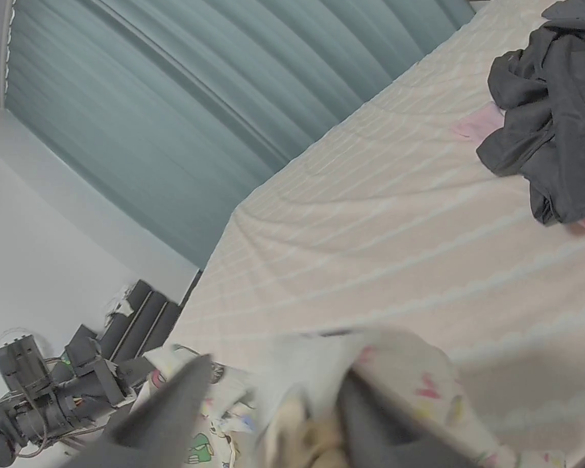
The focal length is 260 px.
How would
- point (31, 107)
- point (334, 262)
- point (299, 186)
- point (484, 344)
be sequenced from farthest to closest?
point (31, 107)
point (299, 186)
point (334, 262)
point (484, 344)

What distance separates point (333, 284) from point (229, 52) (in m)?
1.324

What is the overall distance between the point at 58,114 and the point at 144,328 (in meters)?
2.080

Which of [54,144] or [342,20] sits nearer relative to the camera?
[342,20]

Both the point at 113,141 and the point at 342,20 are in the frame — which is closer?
the point at 342,20

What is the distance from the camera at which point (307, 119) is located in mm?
1405

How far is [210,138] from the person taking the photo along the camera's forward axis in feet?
5.214

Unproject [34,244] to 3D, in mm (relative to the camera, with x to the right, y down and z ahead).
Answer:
(-2379, 131, 1776)

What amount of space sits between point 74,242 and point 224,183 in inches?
63.71

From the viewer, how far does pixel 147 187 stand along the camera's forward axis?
2013mm

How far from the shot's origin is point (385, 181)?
572 millimetres

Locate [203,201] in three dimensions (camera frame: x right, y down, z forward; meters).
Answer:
(-0.703, -0.256, 2.005)

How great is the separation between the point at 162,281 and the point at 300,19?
2423mm

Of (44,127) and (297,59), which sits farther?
(44,127)

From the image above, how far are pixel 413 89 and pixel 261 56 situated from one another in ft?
2.772

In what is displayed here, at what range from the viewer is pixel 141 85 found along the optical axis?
4.525ft

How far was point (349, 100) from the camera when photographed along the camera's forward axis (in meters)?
1.293

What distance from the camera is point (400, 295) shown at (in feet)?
1.202

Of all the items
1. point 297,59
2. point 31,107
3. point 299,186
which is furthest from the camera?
point 31,107

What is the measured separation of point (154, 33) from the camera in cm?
113.6

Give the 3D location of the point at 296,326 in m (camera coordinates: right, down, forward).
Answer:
(0.010, 0.174, 0.489)

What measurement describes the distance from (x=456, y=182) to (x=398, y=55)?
1049mm

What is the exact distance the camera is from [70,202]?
1.959 meters
